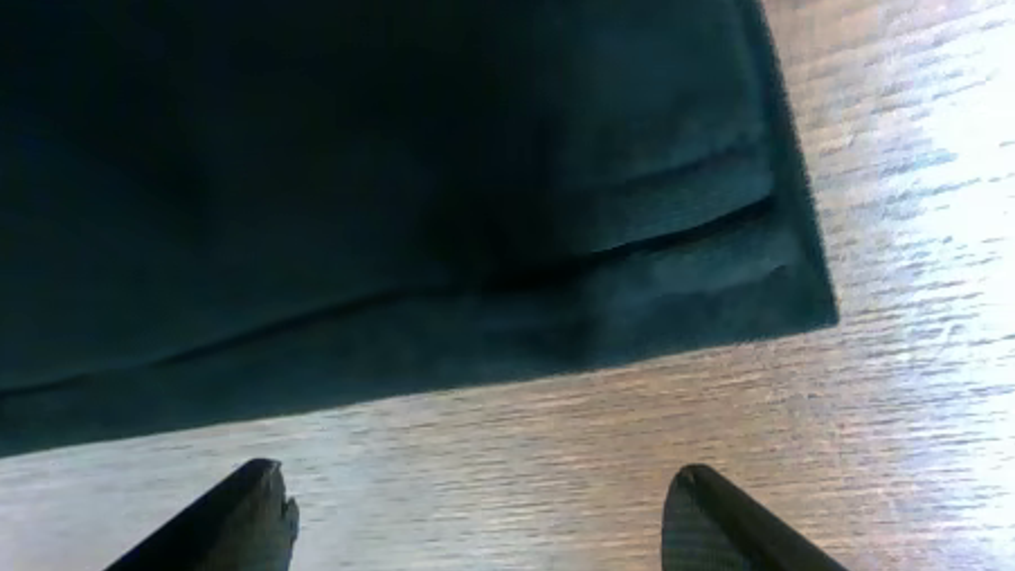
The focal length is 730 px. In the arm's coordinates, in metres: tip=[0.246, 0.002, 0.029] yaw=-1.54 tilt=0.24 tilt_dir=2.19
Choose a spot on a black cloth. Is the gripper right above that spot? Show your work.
Black cloth: pixel (280, 124)
Spot straight below the gripper: (522, 312)
Offset right in the picture ≈ -0.040 m
Offset up in the picture ≈ 0.033 m
Picture right, in the arm's axes = (cos(yaw), sin(yaw)) = (cos(-1.54), sin(-1.54)) = (0.031, -1.000)
Picture up, in the arm's axes = (-sin(yaw), cos(yaw)) = (1.000, 0.031)
Move = offset right × picture right + offset up × picture up = -0.040 × (0.031, -1.000) + 0.033 × (1.000, 0.031) = (0.032, 0.041) m
Goal = tip + move = (0.246, 0.002) + (0.032, 0.041) = (0.278, 0.043) m
Length of the move = √(0.032² + 0.041²) = 0.052 m
Lined up (within 0.02 m)? 0.052 ≥ 0.02, so no
